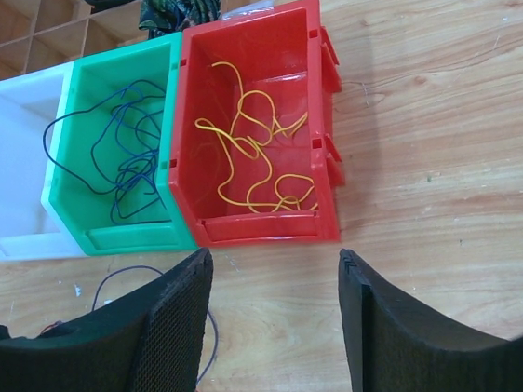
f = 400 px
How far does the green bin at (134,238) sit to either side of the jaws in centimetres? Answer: left 13.2 centimeters
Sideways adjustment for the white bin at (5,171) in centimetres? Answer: left 29.7 centimeters
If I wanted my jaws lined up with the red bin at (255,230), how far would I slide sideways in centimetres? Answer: left 2.3 centimeters
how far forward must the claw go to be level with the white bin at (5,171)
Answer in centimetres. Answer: 21.6 centimeters
